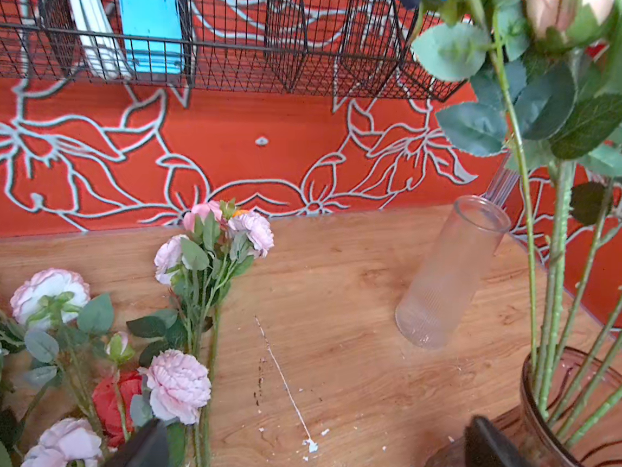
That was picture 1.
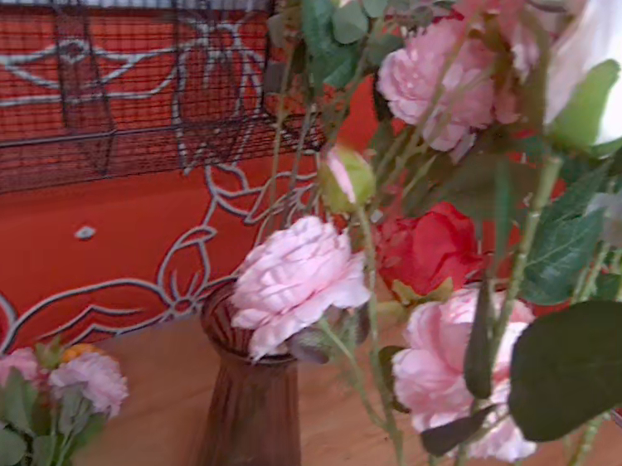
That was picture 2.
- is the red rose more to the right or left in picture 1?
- left
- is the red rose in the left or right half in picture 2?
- right
